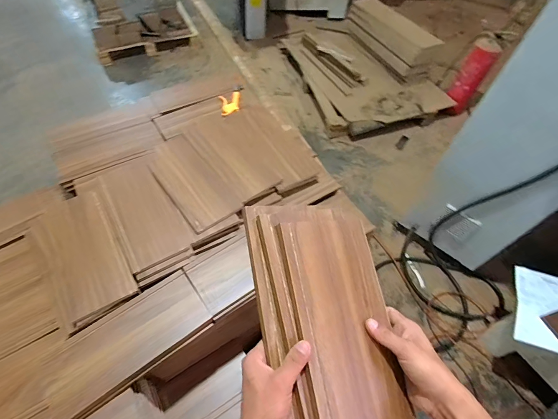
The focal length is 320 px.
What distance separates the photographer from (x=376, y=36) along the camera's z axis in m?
2.424

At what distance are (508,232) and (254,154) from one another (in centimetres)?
121.2

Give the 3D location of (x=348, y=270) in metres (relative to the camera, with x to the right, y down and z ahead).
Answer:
(0.095, 0.085, 0.455)

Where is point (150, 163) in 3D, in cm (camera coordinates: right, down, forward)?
(-38.8, -13.8, 93.0)

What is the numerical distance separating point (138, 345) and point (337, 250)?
1.785 ft

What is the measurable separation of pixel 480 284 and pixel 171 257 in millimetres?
1490

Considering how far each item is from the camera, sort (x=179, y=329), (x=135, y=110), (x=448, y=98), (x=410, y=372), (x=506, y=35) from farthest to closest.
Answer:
1. (x=448, y=98)
2. (x=506, y=35)
3. (x=135, y=110)
4. (x=179, y=329)
5. (x=410, y=372)

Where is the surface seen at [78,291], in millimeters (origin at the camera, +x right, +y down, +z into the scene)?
(-458, 186, 690)

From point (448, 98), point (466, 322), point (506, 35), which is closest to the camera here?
point (466, 322)

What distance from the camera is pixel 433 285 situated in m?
1.622

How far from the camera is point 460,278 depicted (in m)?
1.618

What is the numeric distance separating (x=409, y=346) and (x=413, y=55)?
2271 millimetres

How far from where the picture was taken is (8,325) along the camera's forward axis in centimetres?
67.1

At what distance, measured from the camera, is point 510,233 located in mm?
1475

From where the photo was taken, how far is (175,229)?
80.0 centimetres

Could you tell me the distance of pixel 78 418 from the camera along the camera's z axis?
0.580 m

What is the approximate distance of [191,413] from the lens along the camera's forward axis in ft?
2.790

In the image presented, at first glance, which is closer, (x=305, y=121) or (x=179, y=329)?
(x=179, y=329)

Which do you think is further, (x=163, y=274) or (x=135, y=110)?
(x=135, y=110)

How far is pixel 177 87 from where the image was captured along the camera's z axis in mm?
2192

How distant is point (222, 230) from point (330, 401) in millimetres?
521

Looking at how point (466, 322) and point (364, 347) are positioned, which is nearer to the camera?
point (364, 347)

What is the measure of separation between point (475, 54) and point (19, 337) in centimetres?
252.5
